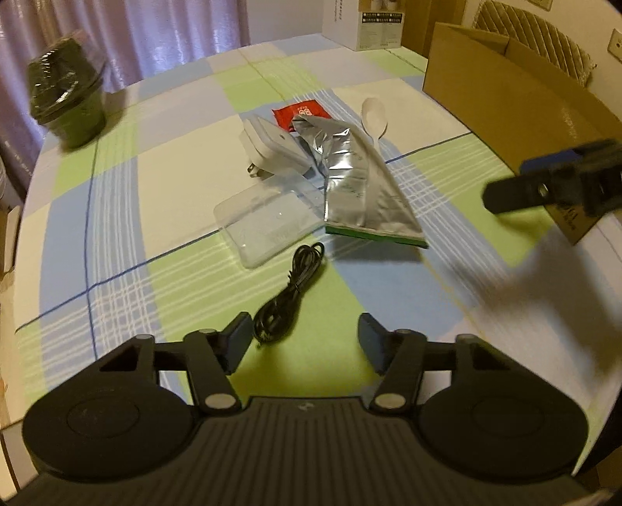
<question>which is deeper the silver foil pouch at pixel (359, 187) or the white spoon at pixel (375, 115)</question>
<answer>Farther: the white spoon</answer>
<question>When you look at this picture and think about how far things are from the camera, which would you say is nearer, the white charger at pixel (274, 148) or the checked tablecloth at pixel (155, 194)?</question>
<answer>The white charger.</answer>
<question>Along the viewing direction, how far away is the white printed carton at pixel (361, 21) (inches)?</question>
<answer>The camera is 17.2 inches from the white printed carton at pixel (361, 21).</answer>
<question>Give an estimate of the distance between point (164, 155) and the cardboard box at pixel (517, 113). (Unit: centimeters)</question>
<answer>It comes to 43.7 centimeters.</answer>
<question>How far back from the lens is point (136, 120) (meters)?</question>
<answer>0.366 meters from the camera.</answer>
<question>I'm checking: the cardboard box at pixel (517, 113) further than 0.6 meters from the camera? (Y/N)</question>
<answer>N.</answer>
